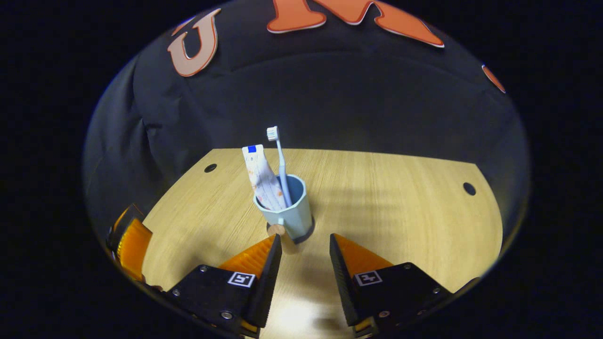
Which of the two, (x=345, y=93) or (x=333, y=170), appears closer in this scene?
(x=345, y=93)

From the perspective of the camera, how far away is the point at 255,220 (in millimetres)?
295

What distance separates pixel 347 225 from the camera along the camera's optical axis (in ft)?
0.861

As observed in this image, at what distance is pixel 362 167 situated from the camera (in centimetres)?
37.1

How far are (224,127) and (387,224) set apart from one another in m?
0.537

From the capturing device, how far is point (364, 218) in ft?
0.878

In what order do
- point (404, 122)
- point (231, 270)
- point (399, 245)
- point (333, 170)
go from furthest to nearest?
point (333, 170)
point (404, 122)
point (399, 245)
point (231, 270)

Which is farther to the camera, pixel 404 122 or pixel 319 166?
pixel 319 166

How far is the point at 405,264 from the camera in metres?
0.064

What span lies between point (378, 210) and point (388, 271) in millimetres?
235

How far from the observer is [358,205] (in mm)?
295

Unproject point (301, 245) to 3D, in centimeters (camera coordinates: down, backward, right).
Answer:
(14.5, -24.1, -0.2)

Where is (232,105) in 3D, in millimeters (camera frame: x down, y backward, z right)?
(-207, -340, -188)

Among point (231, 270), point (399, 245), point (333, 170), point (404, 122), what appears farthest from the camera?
point (333, 170)

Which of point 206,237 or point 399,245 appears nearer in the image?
point 399,245

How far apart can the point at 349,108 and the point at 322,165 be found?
182 mm

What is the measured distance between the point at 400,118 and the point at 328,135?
190 mm

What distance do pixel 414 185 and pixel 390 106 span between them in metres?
0.219

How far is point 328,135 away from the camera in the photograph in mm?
376

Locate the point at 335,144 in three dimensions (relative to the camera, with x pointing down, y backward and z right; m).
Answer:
(-0.088, -0.400, 0.090)

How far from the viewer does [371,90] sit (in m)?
0.238

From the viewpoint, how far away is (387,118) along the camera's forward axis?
0.280 metres

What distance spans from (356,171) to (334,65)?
0.284 metres
